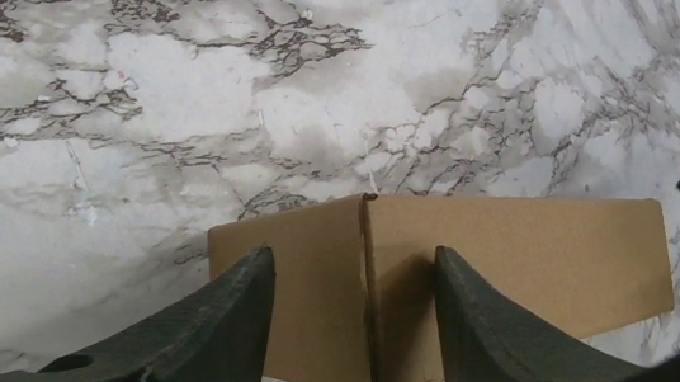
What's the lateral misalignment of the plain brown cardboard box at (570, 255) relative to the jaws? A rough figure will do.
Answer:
Probably 8 centimeters to the right.
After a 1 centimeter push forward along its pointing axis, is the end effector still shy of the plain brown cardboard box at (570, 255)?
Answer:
Yep
